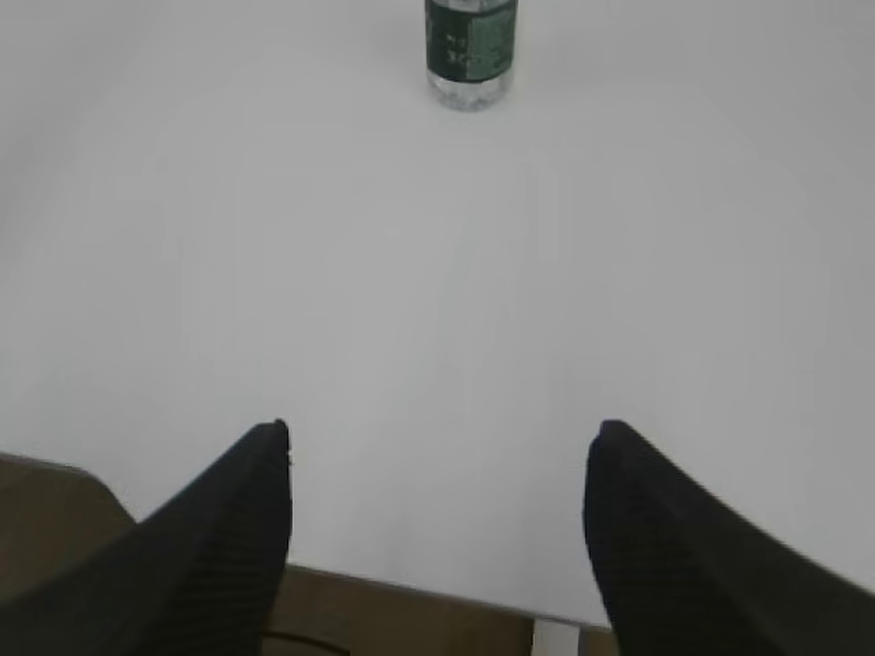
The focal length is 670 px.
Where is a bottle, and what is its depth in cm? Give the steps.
Position in the image: (469, 33)
Edges: (427, 55), (513, 55)
Size in pixels = 513 - 427 = 86 px
Real size ~ 5.7 cm
Distance = focal length * real size / size in pixels = 670 * 5.7 / 86 = 44.4 cm
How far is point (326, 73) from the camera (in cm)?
49.1
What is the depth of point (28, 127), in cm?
46.3
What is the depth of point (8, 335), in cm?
37.8
